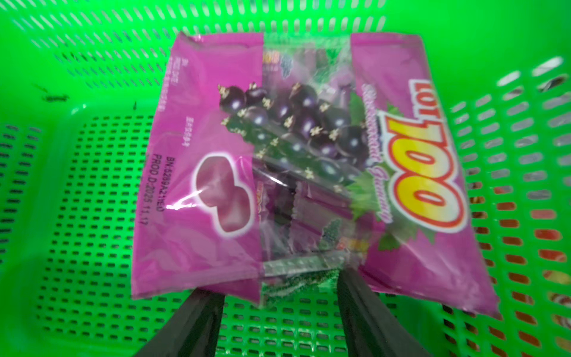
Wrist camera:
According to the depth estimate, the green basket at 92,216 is 6.9 inches from the camera.
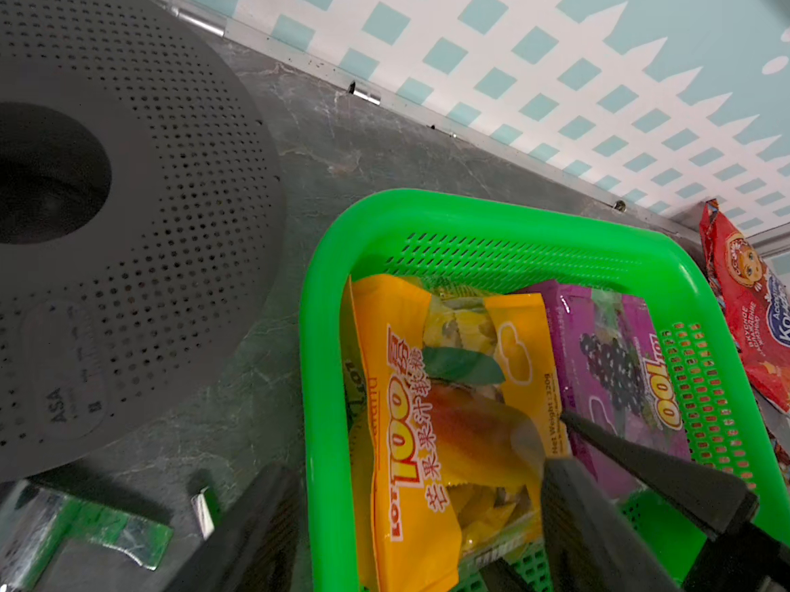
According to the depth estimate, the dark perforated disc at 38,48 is 7.5 inches from the camera.
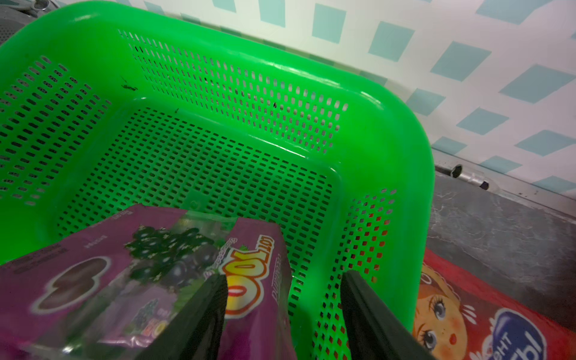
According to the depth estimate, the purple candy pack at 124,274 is 4.4 inches from the camera.
